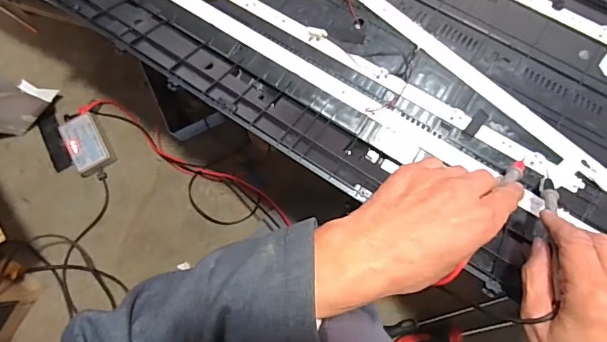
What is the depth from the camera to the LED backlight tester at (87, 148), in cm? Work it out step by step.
Edges: (73, 116), (102, 169)
True span across the view ≈ 10.5 cm
Span in pixels = √((102 − 73)² + (169 − 116)²) = 60 px
Focal length ≈ 430 px
Distance = focal length × true span / span in pixels = 430 × 10.5 / 60 = 75.2 cm
